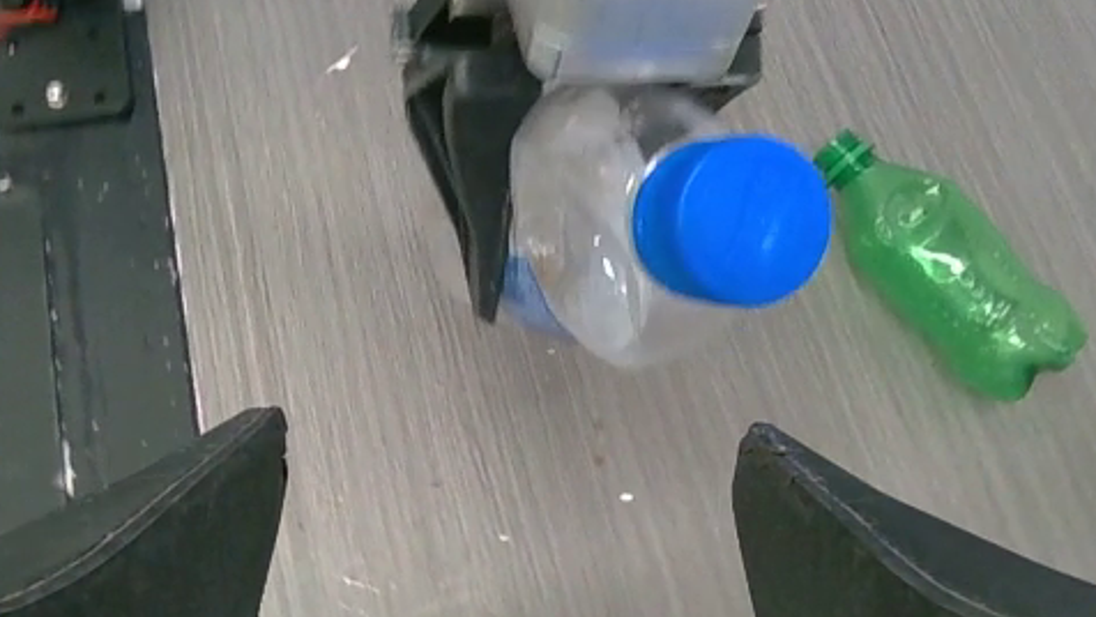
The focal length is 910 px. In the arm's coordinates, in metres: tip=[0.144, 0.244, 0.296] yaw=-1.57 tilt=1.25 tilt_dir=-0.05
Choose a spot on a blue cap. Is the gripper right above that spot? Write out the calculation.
Blue cap: pixel (731, 222)
Where the gripper would land: (428, 587)
Offset right in the picture ≈ 0.036 m
Offset up in the picture ≈ 0.034 m
Picture right, in the arm's axes = (cos(yaw), sin(yaw)) = (cos(-1.57), sin(-1.57)) = (0.001, -1.000)
Picture up, in the arm's axes = (-sin(yaw), cos(yaw)) = (1.000, 0.001)
Move = offset right · picture right + offset up · picture up = 0.036 · (0.001, -1.000) + 0.034 · (1.000, 0.001) = (0.034, -0.036) m
Goal = tip + move = (0.144, 0.244) + (0.034, -0.036) = (0.178, 0.208) m
Length of the move = √(0.034² + (-0.036)²) = 0.050 m
Lined up (within 0.02 m)? 0.050 ≥ 0.02, so no
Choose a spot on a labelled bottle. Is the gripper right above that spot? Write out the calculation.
Labelled bottle: pixel (664, 224)
Where the gripper would land: (428, 587)
Offset right in the picture ≈ 0.026 m
Offset up in the picture ≈ 0.036 m
Picture right, in the arm's axes = (cos(yaw), sin(yaw)) = (cos(-1.57), sin(-1.57)) = (0.001, -1.000)
Picture up, in the arm's axes = (-sin(yaw), cos(yaw)) = (1.000, 0.001)
Move = offset right · picture right + offset up · picture up = 0.026 · (0.001, -1.000) + 0.036 · (1.000, 0.001) = (0.036, -0.026) m
Goal = tip + move = (0.144, 0.244) + (0.036, -0.026) = (0.180, 0.218) m
Length of the move = √(0.036² + (-0.026)²) = 0.044 m
Lined up (within 0.02 m)? 0.044 ≥ 0.02, so no
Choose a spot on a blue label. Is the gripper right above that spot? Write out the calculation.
Blue label: pixel (514, 293)
Where the gripper would land: (428, 587)
Offset right in the picture ≈ 0.018 m
Offset up in the picture ≈ 0.082 m
Picture right, in the arm's axes = (cos(yaw), sin(yaw)) = (cos(-1.57), sin(-1.57)) = (0.001, -1.000)
Picture up, in the arm's axes = (-sin(yaw), cos(yaw)) = (1.000, 0.001)
Move = offset right · picture right + offset up · picture up = 0.018 · (0.001, -1.000) + 0.082 · (1.000, 0.001) = (0.082, -0.018) m
Goal = tip + move = (0.144, 0.244) + (0.082, -0.018) = (0.226, 0.226) m
Length of the move = √(0.082² + (-0.018)²) = 0.084 m
Lined up (within 0.02 m)? 0.084 ≥ 0.02, so no
